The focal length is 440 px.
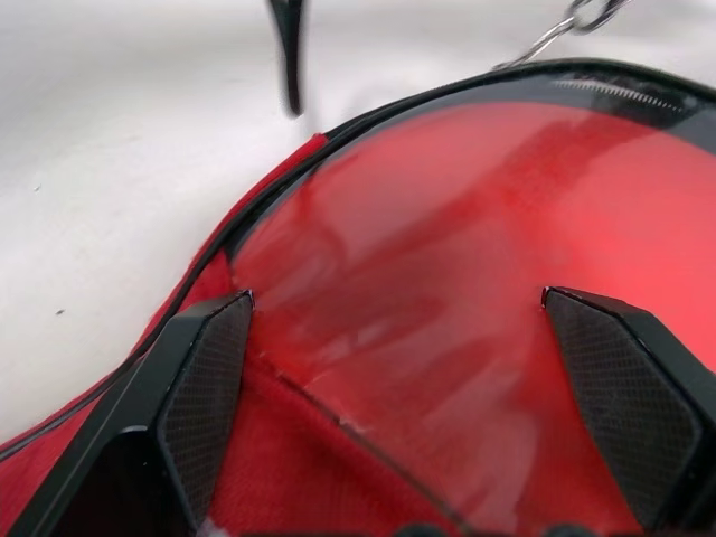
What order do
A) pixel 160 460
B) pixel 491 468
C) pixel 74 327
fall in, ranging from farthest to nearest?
pixel 74 327 > pixel 491 468 > pixel 160 460

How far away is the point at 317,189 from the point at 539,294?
6.5 cm

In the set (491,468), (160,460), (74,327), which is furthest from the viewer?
(74,327)

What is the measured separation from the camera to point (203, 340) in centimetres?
7.3

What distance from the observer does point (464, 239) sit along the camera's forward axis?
0.375ft

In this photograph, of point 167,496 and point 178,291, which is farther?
point 178,291

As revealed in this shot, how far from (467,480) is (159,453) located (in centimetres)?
5.5

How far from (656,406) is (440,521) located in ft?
0.134

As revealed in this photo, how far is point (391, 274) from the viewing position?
0.109 metres

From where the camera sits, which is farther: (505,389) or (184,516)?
(505,389)

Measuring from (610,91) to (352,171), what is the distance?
0.337 ft

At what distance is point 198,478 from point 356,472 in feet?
0.092

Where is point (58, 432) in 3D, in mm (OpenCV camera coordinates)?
(-60, 33, 89)

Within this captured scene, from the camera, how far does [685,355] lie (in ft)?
0.220

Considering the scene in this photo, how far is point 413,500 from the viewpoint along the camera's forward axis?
8.0cm

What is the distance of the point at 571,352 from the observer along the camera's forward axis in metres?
0.089

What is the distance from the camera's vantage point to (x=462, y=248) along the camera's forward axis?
0.370 feet

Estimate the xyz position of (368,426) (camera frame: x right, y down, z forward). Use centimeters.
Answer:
(0.3, 3.1, 8.7)

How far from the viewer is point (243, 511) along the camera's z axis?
0.079 m

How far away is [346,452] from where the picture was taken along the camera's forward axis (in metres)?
0.083

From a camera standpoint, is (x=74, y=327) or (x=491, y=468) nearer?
(x=491, y=468)

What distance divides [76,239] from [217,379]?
92 mm

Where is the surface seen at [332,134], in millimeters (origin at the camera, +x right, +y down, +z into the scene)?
(-6, -43, 141)
